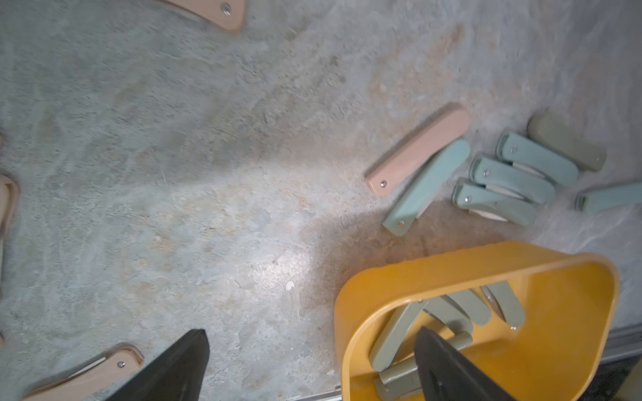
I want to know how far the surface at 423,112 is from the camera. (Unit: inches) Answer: About 7.4 in.
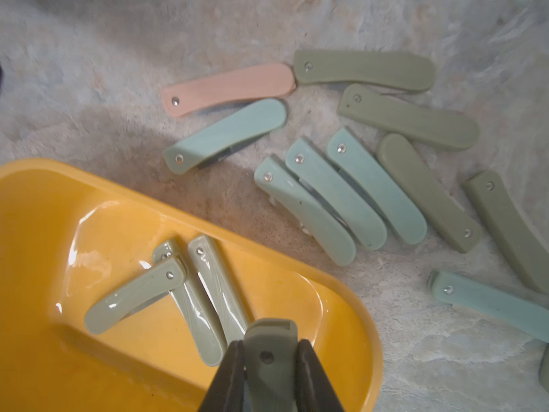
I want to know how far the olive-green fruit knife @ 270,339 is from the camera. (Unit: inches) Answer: About 3.1 in.
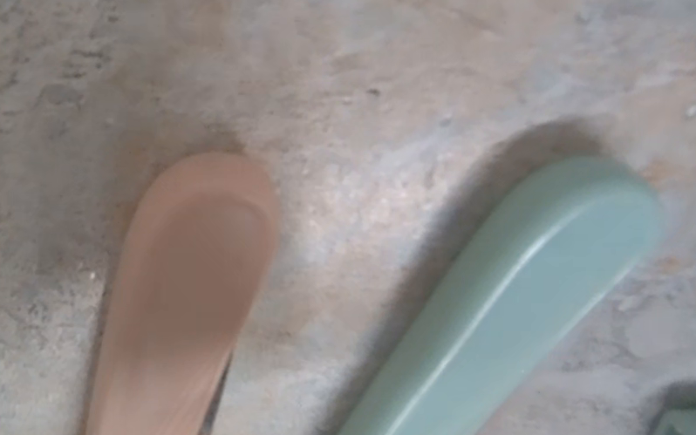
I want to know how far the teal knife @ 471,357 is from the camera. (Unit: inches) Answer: About 4.6 in.
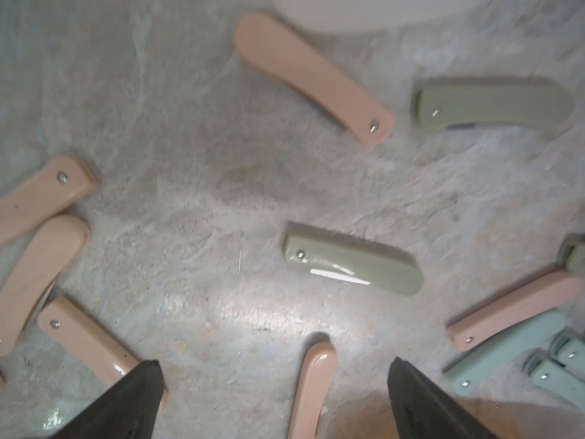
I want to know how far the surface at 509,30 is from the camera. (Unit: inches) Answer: About 6.1 in.
